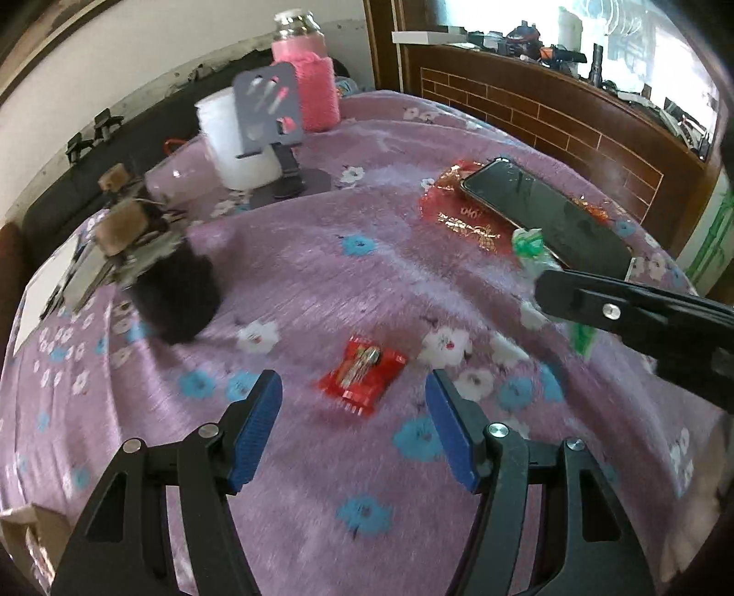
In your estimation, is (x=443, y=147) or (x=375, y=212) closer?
(x=375, y=212)

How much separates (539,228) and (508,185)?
5.0cm

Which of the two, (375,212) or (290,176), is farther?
(290,176)

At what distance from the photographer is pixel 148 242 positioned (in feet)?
0.450

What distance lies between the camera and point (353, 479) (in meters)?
0.110

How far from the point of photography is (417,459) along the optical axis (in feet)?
0.368

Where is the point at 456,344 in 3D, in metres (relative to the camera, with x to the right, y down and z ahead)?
(0.054, 0.023, 0.141)

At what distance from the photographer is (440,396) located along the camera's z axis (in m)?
0.098

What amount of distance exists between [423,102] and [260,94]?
277 mm

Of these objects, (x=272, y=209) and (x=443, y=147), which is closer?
(x=272, y=209)

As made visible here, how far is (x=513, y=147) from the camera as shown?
0.222m

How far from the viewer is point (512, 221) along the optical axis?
0.178 m

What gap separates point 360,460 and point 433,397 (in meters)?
0.046

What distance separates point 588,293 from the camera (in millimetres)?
74

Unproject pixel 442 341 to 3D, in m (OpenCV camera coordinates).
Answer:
(0.047, 0.022, 0.143)

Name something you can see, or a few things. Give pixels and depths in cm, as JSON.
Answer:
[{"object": "black pot", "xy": [172, 294], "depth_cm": 14.3}, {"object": "purple flowered tablecloth", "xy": [321, 275], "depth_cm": 17.2}, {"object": "small red snack packet", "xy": [363, 374], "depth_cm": 12.9}, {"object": "green wrapper", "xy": [532, 250], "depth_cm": 11.0}]

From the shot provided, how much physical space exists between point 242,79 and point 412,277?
216 mm

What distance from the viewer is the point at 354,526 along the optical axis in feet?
0.317
